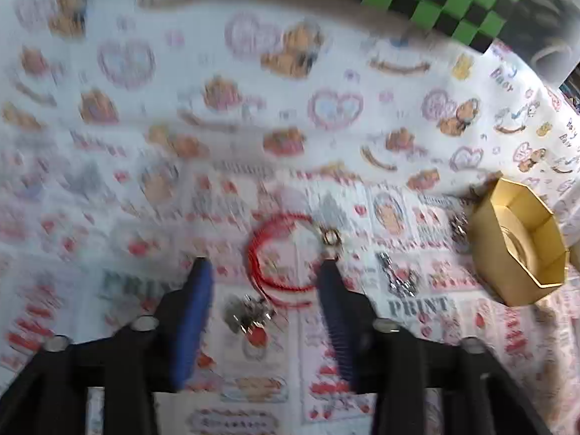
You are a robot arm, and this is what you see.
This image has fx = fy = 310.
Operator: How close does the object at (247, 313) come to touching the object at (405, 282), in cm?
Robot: 8.4 centimetres.
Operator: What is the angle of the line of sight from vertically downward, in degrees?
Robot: 37°.
